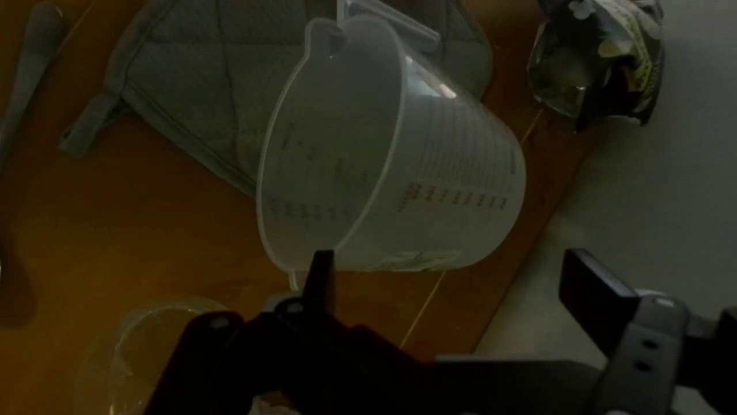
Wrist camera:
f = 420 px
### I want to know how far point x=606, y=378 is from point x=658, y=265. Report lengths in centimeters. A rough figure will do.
~38 cm

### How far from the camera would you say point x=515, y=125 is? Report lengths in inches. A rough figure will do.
~15 in

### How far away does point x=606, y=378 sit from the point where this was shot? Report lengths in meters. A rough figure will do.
~0.08 m

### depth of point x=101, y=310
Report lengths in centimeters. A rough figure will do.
~25 cm

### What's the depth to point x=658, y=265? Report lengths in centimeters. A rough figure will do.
~38 cm

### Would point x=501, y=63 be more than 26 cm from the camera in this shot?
Yes

